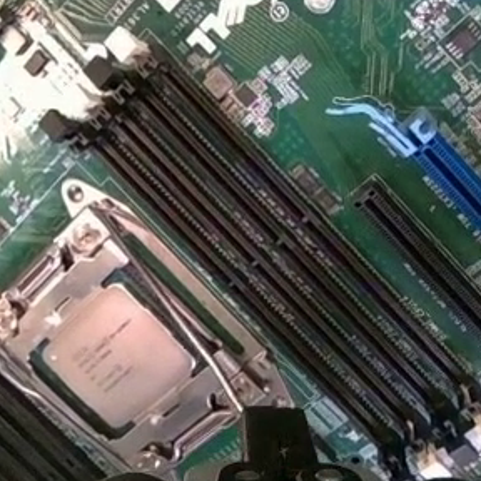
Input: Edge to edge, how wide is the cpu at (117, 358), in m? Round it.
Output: approx. 0.04 m
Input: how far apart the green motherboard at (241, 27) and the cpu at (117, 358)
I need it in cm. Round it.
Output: approx. 11 cm
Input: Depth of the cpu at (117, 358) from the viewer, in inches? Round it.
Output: approx. 9 in
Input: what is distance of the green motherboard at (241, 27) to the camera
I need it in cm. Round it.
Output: approx. 18 cm
